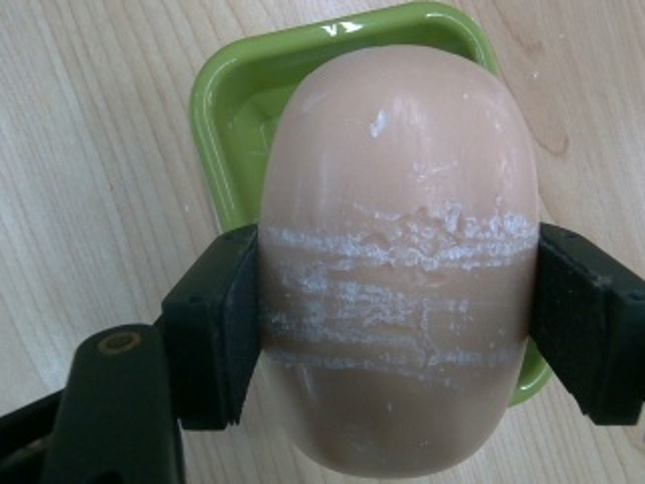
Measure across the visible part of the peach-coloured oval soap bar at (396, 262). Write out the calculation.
Real size ≈ 4.9 cm
Opposite edges: (261, 262), (533, 262)
Apparent size = 533 − 261 = 272 px
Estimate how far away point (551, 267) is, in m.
0.08
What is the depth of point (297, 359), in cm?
7.8
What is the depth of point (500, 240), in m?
0.07
